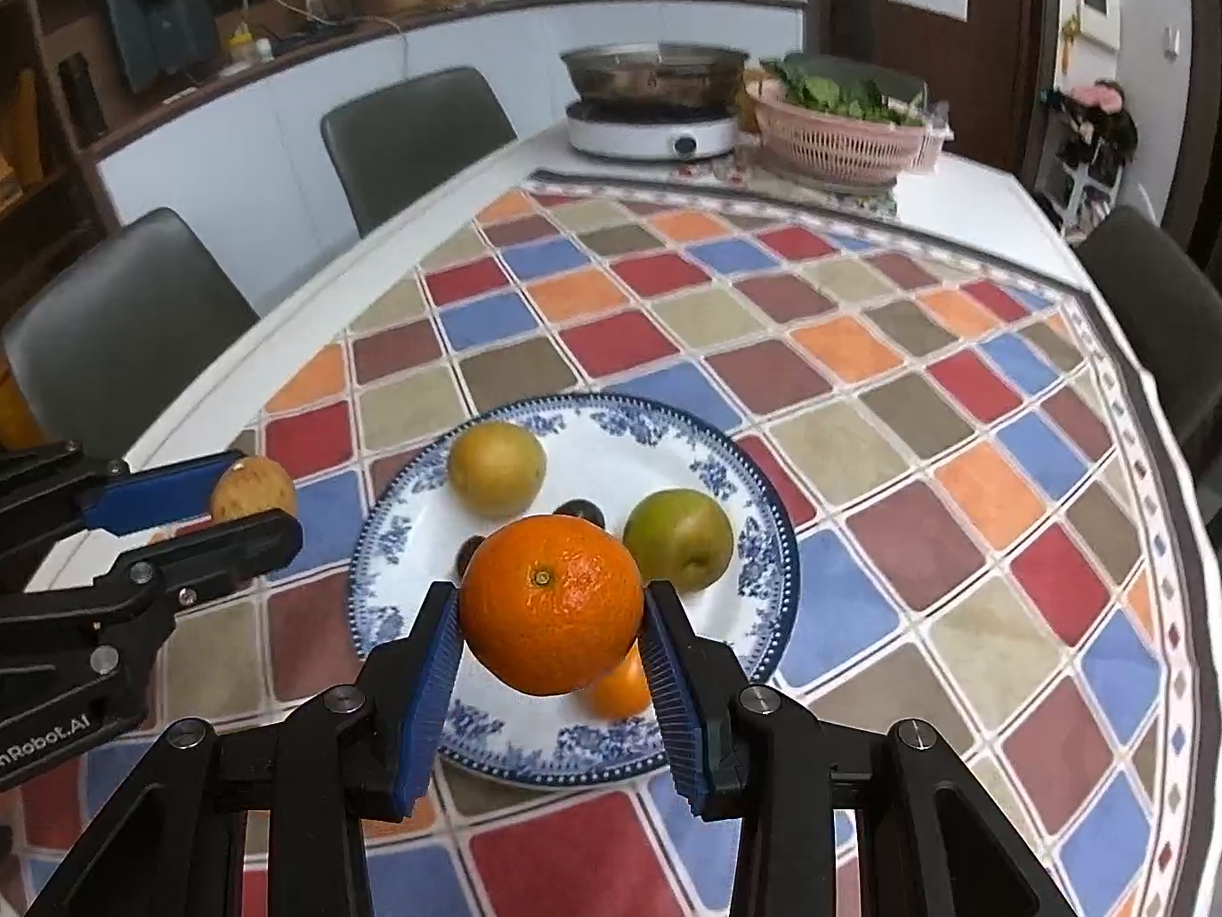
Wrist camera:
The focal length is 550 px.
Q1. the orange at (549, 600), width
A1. 3.9 centimetres

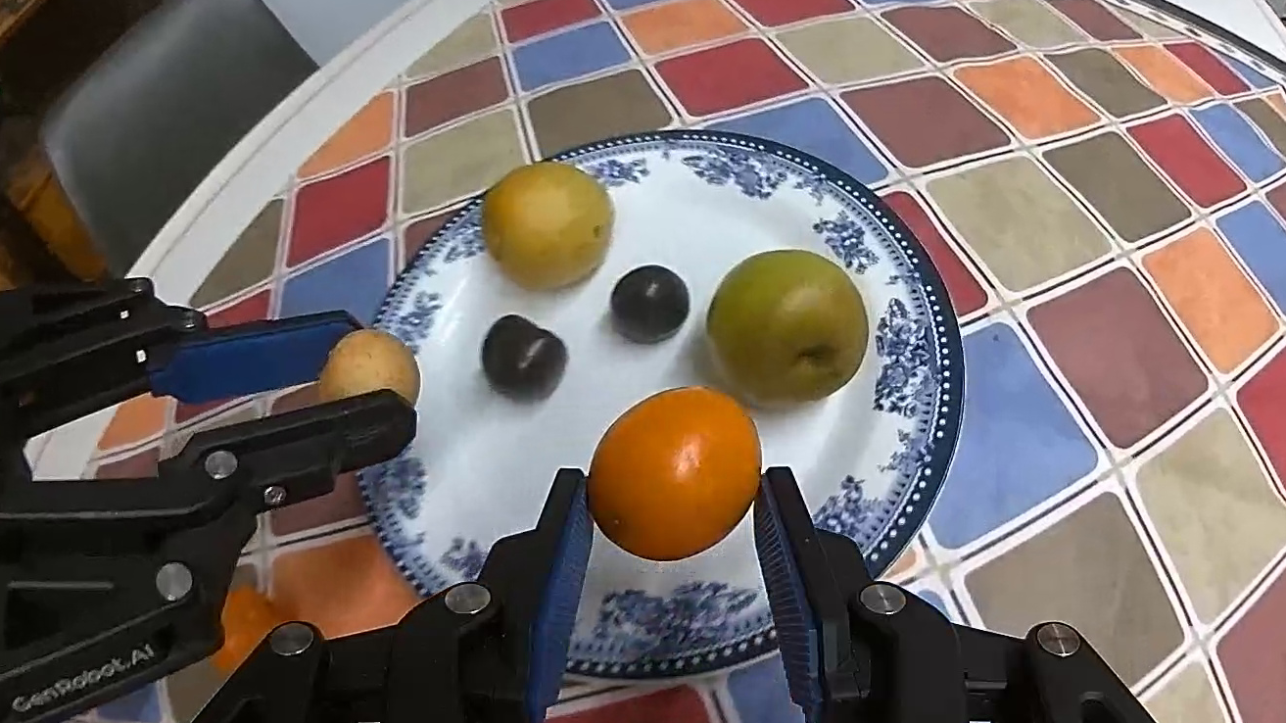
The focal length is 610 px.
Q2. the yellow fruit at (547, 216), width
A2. 4.7 centimetres

